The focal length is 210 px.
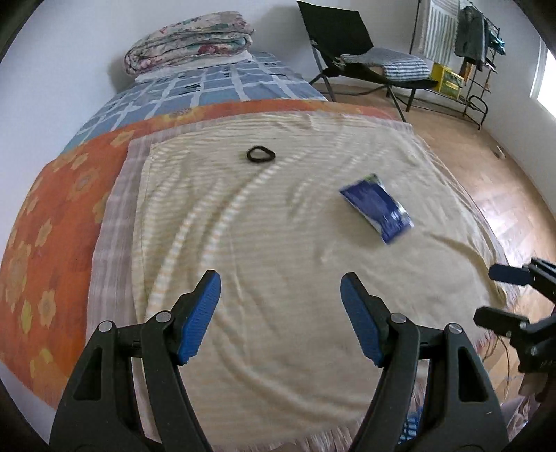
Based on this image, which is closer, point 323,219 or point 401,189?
point 323,219

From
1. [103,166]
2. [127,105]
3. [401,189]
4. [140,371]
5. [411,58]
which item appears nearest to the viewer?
[140,371]

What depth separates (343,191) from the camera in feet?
0.862

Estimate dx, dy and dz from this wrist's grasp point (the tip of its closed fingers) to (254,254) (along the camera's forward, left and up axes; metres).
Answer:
(0.077, 0.023, 0.000)

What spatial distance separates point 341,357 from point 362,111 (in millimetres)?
572

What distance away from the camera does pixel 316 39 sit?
38.72 inches

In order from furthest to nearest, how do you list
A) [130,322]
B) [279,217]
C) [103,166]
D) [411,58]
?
[411,58] → [103,166] → [279,217] → [130,322]

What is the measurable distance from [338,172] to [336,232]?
0.104 metres

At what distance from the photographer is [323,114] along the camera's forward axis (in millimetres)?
399

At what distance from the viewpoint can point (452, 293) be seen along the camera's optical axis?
0.606 feet

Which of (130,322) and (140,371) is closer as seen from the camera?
(140,371)

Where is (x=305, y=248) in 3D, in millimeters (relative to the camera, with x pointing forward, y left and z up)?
(215, -27, -30)

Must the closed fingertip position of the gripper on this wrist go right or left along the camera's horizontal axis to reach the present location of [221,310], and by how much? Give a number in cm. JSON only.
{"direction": "left", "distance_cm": 5.1}

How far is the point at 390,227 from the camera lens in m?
0.222

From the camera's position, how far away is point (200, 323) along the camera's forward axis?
8.0cm

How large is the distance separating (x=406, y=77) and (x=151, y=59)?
1.320m

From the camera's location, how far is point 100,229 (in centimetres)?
21.8

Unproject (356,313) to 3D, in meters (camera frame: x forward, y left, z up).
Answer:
(0.086, -0.035, -0.043)

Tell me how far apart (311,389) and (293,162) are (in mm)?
274

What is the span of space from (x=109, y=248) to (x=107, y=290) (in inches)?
2.20

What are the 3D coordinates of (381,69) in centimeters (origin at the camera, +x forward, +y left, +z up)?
(75.1, -49.0, 71.9)

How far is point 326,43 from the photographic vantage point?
3.300 feet

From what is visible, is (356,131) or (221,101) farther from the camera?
(221,101)

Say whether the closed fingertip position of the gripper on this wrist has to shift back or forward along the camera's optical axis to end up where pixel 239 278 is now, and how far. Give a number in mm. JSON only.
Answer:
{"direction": "forward", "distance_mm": 62}

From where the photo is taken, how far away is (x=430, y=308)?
17.6cm

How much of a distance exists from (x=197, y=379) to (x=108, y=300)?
0.423 feet

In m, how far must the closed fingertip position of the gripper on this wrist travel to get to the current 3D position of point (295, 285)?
0.068
